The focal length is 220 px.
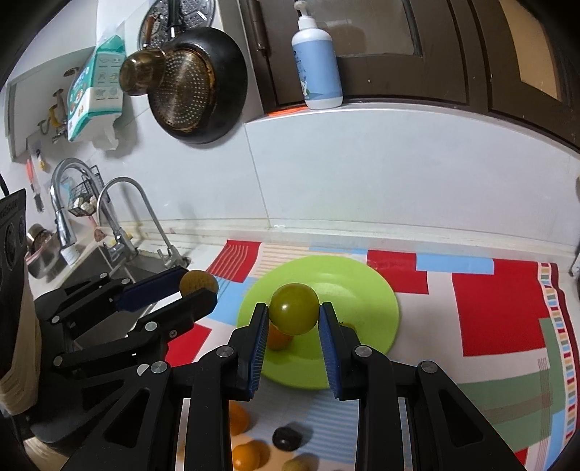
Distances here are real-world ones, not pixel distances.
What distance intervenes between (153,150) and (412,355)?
615 mm

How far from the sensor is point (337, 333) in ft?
0.28

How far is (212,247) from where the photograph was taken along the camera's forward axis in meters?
0.50

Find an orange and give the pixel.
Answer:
(278,338)

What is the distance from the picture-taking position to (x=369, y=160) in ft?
0.96

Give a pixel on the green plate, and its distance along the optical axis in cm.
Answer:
[362,290], 30.9 cm

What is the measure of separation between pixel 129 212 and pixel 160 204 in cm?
21.8

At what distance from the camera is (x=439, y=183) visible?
269mm

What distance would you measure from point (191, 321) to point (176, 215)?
0.49 metres

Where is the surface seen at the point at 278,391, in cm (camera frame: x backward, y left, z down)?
(-22.2, 1.7, 16.5)

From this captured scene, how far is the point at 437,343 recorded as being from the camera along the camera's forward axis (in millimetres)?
224

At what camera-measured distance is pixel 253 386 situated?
2.65 inches

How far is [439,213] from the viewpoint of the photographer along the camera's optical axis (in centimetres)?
29.7

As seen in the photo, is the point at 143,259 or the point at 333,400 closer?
the point at 333,400

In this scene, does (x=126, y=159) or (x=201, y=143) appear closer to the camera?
(x=201, y=143)

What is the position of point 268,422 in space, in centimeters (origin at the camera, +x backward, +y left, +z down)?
(-19.1, 2.8, 19.2)

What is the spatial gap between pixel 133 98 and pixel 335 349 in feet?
1.95

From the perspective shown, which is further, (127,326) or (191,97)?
(127,326)

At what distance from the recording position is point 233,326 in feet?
1.02
